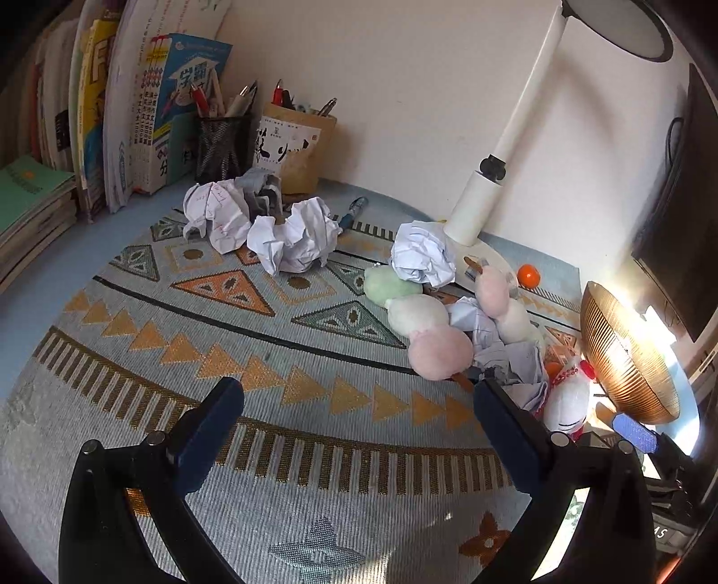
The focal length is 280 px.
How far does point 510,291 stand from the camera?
0.29 meters

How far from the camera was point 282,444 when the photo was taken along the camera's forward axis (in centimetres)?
12.7

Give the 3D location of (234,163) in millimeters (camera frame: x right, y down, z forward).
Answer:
(-171, -192, 328)

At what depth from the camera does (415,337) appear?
189 millimetres

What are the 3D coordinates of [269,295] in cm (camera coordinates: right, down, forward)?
(-6.6, -0.3, 20.5)

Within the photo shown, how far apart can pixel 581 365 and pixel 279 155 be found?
361 mm

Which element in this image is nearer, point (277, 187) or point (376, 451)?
point (376, 451)

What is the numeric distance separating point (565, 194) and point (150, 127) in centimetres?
63.5

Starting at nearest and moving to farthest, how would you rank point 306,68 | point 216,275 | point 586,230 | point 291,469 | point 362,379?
point 291,469
point 362,379
point 216,275
point 306,68
point 586,230

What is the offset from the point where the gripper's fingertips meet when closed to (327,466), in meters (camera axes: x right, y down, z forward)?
(-0.014, 0.052, -0.005)

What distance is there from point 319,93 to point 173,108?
0.20 metres

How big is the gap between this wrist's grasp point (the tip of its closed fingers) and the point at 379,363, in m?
0.06

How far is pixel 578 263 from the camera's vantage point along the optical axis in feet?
1.48

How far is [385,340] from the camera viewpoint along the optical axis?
208 mm

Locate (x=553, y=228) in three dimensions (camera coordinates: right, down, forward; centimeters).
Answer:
(37.4, -13.5, 41.1)

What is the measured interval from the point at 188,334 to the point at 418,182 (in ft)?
1.24

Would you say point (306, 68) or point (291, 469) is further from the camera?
point (306, 68)

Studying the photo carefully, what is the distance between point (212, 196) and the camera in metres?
0.20

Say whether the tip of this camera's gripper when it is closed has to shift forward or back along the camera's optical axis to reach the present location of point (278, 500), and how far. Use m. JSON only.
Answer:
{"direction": "back", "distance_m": 0.027}

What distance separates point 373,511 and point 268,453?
6.2cm

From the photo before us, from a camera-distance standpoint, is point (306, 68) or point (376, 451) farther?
point (306, 68)

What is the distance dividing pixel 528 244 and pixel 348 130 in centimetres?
37.6

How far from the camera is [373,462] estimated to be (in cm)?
13.3

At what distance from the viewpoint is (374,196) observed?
0.41 m

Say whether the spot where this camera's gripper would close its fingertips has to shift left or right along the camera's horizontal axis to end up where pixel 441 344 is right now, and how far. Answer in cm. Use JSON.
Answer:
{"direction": "right", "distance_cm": 5.9}

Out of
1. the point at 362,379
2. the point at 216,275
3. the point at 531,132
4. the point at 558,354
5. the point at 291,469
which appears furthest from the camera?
the point at 531,132

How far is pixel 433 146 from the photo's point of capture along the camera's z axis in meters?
0.35
